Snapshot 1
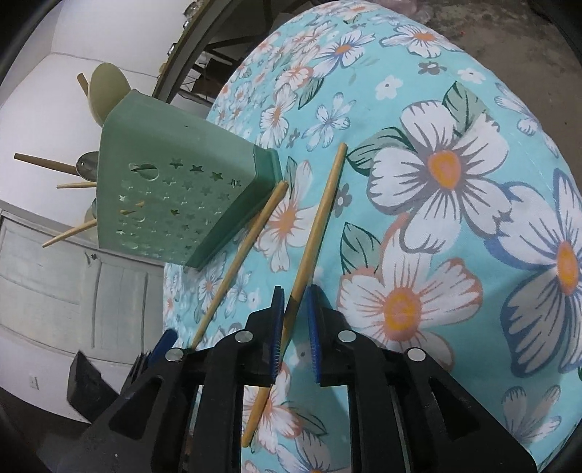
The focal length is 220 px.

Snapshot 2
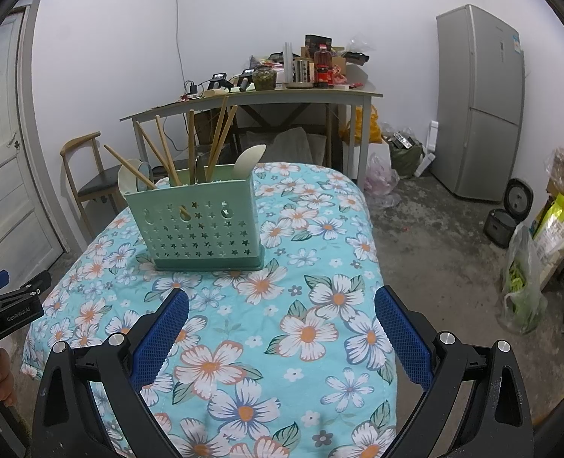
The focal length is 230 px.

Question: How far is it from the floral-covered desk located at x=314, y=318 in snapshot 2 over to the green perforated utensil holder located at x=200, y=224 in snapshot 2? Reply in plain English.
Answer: Roughly 18.6 cm in a straight line.

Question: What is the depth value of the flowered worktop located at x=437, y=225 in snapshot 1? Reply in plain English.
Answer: Somewhere near 7.4 cm.

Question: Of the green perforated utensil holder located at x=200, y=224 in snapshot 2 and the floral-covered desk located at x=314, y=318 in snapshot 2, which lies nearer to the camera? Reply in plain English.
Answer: It's the floral-covered desk.

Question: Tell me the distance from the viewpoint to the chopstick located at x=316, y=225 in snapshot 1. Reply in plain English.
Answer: 11.8 cm from the camera.

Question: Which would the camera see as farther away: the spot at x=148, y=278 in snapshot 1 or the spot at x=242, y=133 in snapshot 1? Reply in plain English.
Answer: I think the spot at x=148, y=278 in snapshot 1.

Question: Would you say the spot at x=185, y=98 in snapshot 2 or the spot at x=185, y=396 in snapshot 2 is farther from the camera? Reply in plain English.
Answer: The spot at x=185, y=98 in snapshot 2 lies farther out.

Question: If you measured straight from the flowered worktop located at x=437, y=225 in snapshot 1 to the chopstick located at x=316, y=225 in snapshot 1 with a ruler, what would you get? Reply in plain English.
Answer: About 6.2 cm, straight-line.

